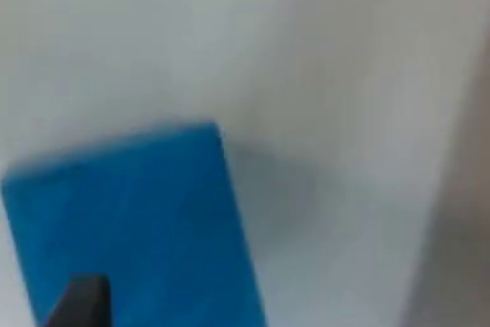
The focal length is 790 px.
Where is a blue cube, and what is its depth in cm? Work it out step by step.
Location: (134, 255)
Edges: (26, 288), (243, 230)
Size in pixels = sqrt((243 - 26)**2 + (288 - 230)**2) = 225 px
Physical size ~ 4.9 cm
Distance from the camera = focal length * physical size / size in pixels = 790 * 4.9 / 225 = 17.2 cm
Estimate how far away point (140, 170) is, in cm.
17.3
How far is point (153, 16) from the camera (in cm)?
21.9
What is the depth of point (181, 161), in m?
0.17
